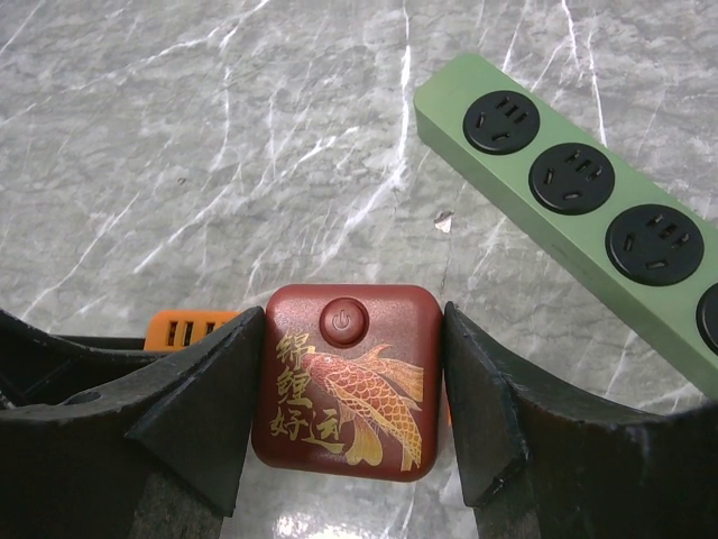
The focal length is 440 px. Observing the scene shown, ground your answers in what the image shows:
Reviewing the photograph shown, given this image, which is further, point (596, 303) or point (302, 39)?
point (302, 39)

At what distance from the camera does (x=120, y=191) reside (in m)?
0.31

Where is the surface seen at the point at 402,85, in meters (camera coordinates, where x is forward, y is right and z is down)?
(0.276, 0.022, -0.114)

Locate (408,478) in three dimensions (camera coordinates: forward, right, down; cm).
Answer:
(12.1, 1.1, 5.8)

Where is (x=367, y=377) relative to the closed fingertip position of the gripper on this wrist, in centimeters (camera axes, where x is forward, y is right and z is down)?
(-2.4, 0.5, 1.3)

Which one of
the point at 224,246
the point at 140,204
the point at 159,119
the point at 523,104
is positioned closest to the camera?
the point at 523,104

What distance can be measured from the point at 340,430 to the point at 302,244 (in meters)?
0.15

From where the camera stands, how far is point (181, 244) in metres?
0.28

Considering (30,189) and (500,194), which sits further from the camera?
(30,189)

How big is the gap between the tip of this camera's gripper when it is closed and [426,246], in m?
0.10

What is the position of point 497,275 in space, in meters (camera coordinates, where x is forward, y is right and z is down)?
(0.226, 0.067, 0.004)

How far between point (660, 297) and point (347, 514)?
170 millimetres

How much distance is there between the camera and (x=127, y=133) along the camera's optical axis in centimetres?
32.1

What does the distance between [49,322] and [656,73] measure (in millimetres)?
396

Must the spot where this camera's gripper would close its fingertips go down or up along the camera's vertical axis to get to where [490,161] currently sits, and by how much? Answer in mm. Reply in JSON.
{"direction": "up", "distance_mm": 70}

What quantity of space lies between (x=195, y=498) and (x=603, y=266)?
0.17 metres

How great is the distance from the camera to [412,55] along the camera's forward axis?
11.08 inches

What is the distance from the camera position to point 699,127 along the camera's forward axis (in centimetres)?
22.5

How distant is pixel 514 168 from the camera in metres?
0.21

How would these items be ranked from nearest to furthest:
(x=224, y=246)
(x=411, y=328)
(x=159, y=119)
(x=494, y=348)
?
(x=494, y=348) < (x=411, y=328) < (x=224, y=246) < (x=159, y=119)

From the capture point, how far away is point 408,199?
0.25 meters

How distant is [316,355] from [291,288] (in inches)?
0.97

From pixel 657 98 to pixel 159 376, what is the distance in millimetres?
271

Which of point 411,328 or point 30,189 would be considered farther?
point 30,189

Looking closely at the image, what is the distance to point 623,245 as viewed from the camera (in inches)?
7.35

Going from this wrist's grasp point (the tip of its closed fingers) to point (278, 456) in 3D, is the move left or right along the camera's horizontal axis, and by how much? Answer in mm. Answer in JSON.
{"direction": "left", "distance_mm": 20}

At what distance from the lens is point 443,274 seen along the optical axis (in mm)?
233
